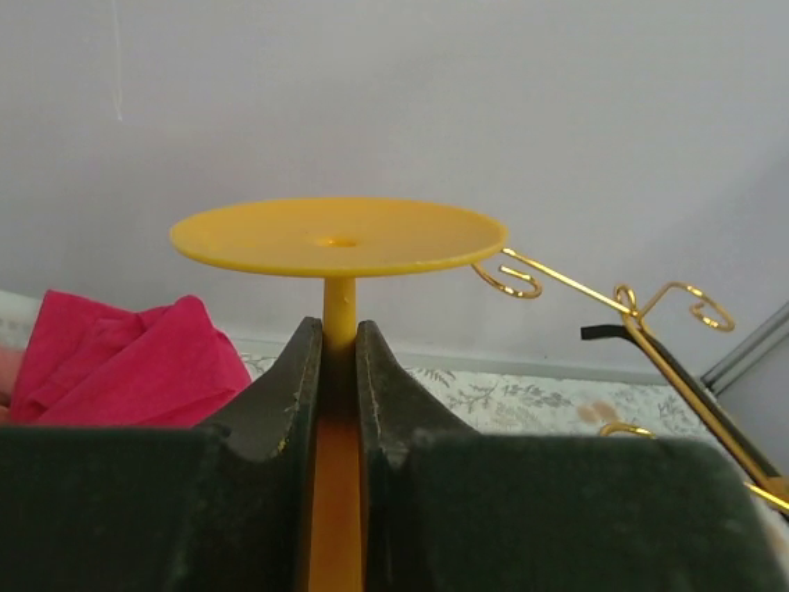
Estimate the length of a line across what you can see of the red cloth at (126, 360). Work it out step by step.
Real size ≈ 15.6 cm
Edges: (24, 357), (242, 364)
Size in the image = √((242 − 24)² + (364 − 357)²) = 218 px
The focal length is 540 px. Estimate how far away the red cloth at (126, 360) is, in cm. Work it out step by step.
Depth = focal length × real size / size in the image = 540 × 15.6 / 218 = 38.6 cm
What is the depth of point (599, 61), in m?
0.48
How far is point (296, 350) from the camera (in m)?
0.12
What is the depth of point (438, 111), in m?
0.48
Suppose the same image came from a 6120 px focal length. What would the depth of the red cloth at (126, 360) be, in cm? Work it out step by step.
Depth = focal length × real size / size in the image = 6120 × 15.6 / 218 = 437.9 cm
